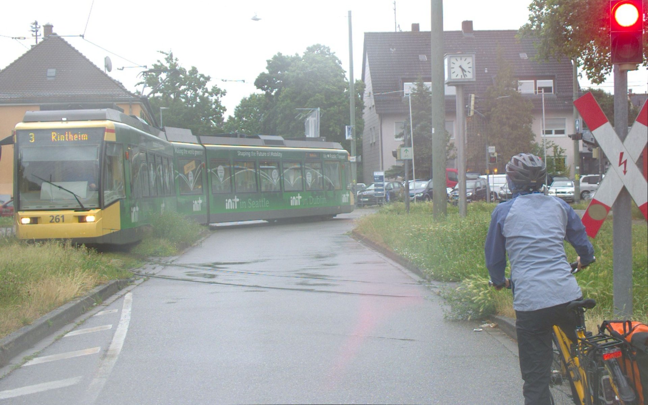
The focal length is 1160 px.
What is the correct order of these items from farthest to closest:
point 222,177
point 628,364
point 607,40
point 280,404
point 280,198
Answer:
point 280,198 → point 222,177 → point 607,40 → point 280,404 → point 628,364

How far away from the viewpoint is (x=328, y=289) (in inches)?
636

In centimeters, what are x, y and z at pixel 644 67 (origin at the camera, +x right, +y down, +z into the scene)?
(1176, -474, 4210)

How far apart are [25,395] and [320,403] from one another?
231 centimetres

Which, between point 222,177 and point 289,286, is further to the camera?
point 222,177

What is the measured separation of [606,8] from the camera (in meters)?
33.4

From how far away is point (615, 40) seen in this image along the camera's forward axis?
3749cm

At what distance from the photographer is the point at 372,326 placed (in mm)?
11864

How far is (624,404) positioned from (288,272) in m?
14.3

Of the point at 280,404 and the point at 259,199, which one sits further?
the point at 259,199

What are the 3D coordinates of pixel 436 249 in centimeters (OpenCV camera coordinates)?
(197, 88, 1999)

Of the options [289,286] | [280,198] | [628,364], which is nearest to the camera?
[628,364]

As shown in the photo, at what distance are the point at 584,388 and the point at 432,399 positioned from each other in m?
2.41

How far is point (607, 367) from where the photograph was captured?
535cm

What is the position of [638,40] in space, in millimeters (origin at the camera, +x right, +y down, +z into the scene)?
(10554, -5231, 38502)

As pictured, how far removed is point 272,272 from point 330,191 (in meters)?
27.8

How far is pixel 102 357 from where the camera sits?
899cm

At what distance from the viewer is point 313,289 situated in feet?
52.3

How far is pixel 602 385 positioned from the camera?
588cm

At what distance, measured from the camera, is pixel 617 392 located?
17.9ft

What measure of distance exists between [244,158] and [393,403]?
111 ft

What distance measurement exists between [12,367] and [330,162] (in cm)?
3882

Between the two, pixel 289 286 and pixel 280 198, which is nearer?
pixel 289 286
